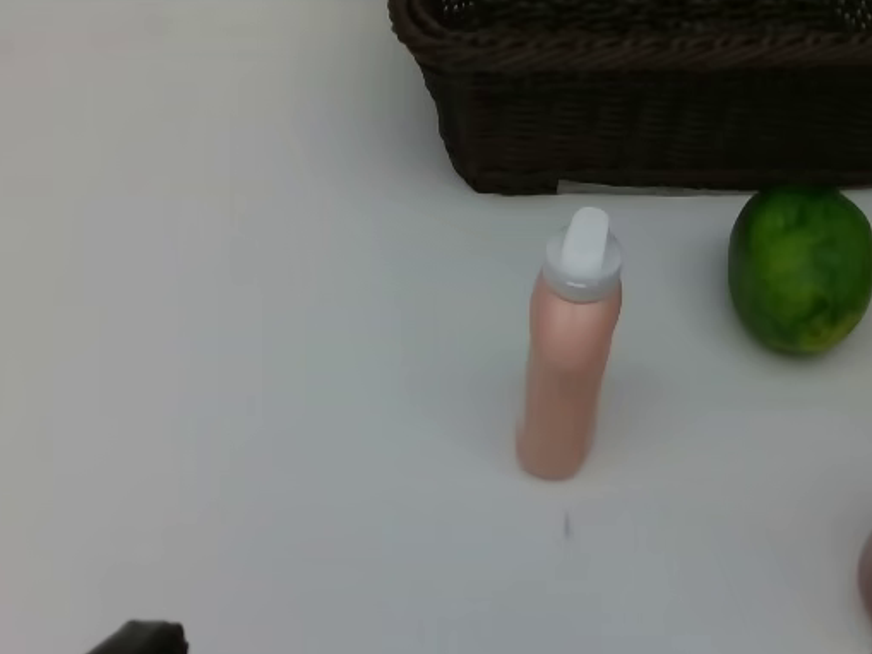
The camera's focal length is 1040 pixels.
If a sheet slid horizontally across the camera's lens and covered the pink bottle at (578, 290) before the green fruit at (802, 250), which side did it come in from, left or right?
left
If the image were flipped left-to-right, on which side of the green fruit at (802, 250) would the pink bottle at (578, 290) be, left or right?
right
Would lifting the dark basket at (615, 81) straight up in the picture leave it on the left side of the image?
no
